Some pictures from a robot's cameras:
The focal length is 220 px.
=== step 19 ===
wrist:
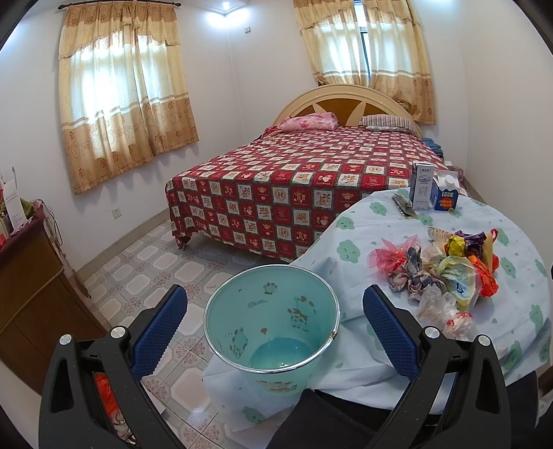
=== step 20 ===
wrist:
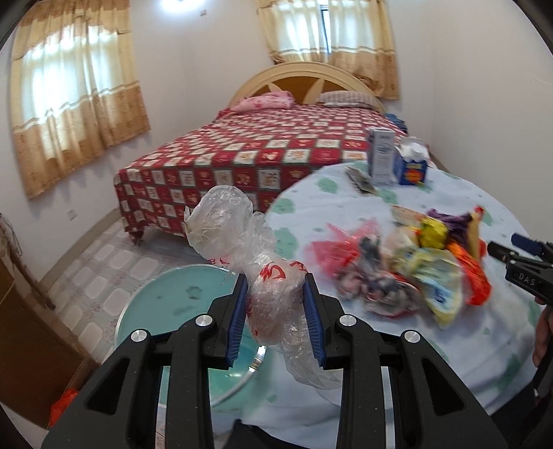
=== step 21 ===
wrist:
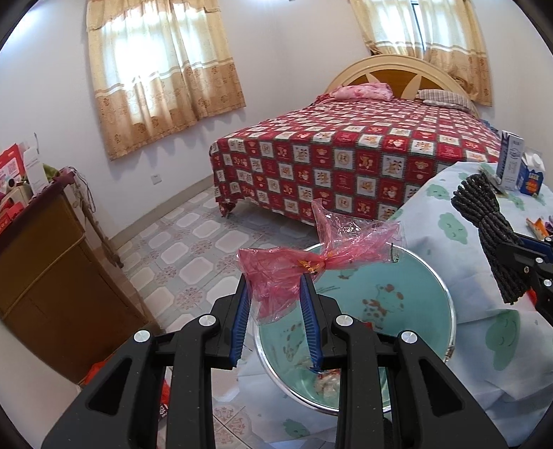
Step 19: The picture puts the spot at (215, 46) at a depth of 7.2 ft.
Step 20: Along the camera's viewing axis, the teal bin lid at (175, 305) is 1.1 ft out.
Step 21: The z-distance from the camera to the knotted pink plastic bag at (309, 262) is 0.4 ft.
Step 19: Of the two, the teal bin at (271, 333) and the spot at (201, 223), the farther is the spot at (201, 223).
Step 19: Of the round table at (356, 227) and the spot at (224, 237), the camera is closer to the round table at (356, 227).
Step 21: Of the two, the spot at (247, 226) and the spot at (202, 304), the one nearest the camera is the spot at (202, 304).
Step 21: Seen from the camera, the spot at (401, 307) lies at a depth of 0.9 ft.
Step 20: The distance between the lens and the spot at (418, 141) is 1.3 ft.
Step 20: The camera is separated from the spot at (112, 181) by 5.6 ft.
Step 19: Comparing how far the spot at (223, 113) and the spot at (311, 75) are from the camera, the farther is the spot at (223, 113).
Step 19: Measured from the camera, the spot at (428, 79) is 5.3 ft away.
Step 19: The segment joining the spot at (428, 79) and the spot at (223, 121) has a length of 8.8 ft.
